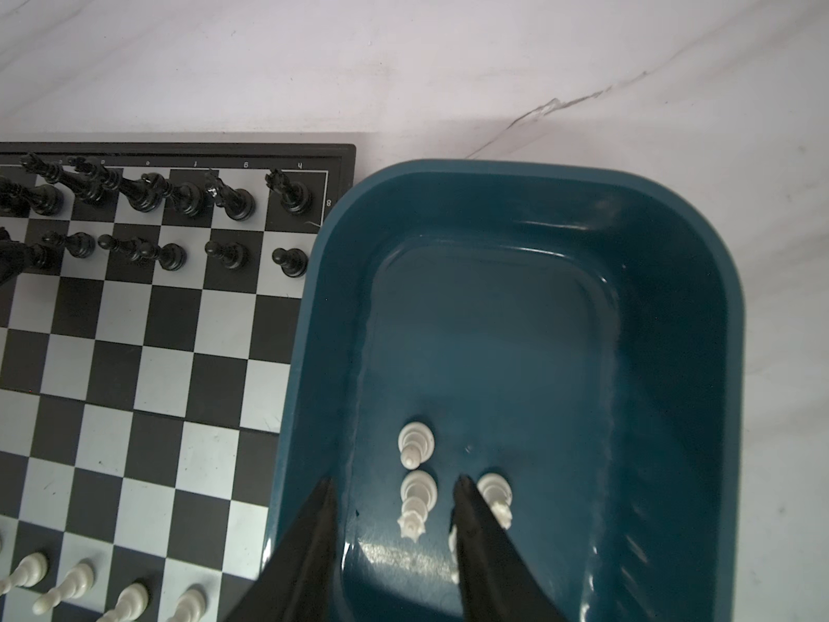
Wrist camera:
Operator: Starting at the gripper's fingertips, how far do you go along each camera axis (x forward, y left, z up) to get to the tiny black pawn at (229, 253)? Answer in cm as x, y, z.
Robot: [10.4, 9.1, 7.3]
